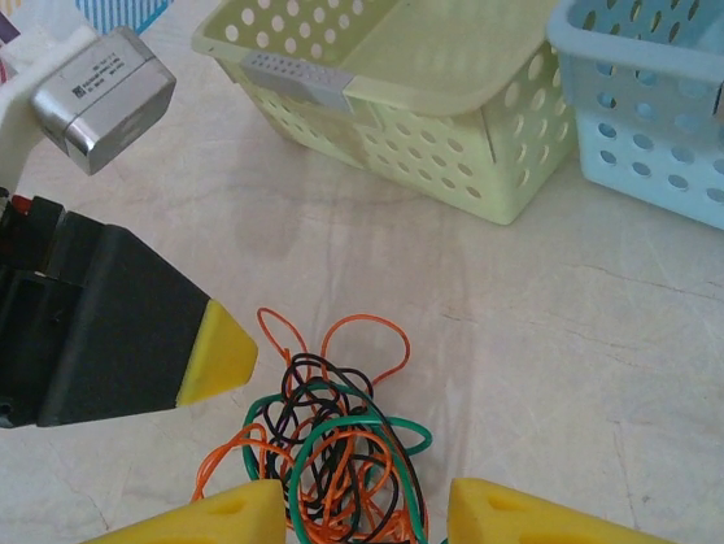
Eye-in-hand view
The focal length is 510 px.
Q1. Is the yellow basket located at x=428, y=94 situated within 40 cm of the tips of the gripper's fingers, straight-line?
Options: Yes | No
A1. Yes

Q2. Horizontally in the photo, is the path from the blue basket located at x=646, y=64 to the yellow basket located at x=428, y=94 to the right or to the left?
Options: right | left
A2. left

Q3. Should the gripper move down or up in the image if it needs to back off from the blue basket located at x=646, y=64?
Options: up | down
A3. down

